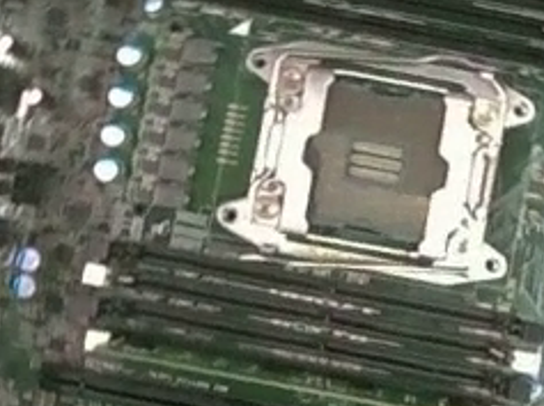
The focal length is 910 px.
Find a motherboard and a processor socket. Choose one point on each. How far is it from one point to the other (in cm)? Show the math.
Motherboard: pixel (308, 166), depth ≈ 31.8 cm
Processor socket: pixel (379, 147), depth ≈ 32.0 cm
Offset across the image ≈ 2.6 cm
Depth offset = 32.0 − 31.8 = 0.2 cm
Total distance = √(offset across the image² + depth offset²) = √(2.6² + 0.2²) = 2.6 cm
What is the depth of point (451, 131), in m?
0.32
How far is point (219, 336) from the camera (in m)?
0.32
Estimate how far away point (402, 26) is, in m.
0.32
